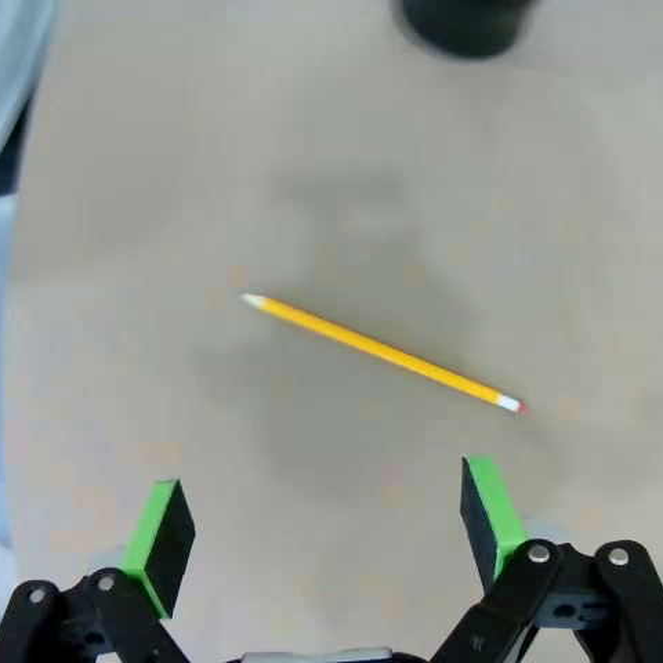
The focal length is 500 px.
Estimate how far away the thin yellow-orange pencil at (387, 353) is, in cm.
30.8
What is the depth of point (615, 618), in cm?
7.6
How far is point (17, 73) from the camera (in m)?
0.378
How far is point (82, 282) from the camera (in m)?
0.317
